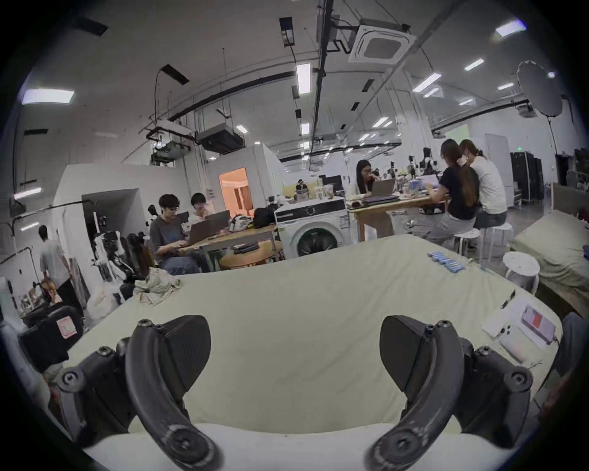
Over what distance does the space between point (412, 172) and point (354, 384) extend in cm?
555.1

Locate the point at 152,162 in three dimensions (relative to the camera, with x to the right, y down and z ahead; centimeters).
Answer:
(-484.0, -249.9, 429.1)

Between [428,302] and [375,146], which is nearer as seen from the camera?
[428,302]

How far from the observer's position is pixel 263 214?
4.938ft

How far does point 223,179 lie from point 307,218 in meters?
5.911

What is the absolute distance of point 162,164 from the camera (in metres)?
4.795

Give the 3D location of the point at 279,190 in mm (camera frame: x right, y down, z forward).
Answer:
(-640, -1856, 7040)

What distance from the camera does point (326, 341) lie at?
40.1cm

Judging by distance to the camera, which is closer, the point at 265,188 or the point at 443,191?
the point at 443,191

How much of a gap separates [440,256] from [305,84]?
13.812 ft

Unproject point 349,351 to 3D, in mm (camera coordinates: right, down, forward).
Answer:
(133, 280, 349)

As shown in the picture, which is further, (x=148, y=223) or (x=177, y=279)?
(x=148, y=223)

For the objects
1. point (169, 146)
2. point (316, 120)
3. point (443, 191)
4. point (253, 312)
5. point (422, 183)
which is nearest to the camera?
point (253, 312)

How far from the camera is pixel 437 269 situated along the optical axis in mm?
545

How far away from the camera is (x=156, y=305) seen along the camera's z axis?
0.713 meters

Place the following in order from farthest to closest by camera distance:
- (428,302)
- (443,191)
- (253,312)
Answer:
(443,191) → (253,312) → (428,302)

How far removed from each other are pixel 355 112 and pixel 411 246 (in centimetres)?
888.7

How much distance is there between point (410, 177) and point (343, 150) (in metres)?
4.183

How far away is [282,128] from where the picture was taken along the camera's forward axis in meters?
7.177

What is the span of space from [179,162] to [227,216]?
5516 mm

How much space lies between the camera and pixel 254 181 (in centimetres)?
612.5

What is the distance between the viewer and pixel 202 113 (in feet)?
16.582

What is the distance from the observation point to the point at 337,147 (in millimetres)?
7625
